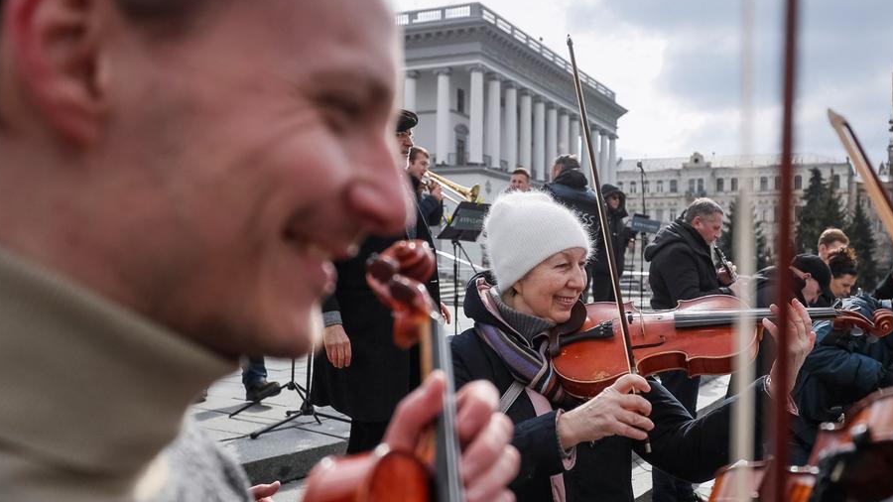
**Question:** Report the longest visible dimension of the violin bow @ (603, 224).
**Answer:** 0.62 meters

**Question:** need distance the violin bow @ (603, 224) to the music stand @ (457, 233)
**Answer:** 3.52 meters

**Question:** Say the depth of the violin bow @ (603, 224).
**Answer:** 1.53 meters

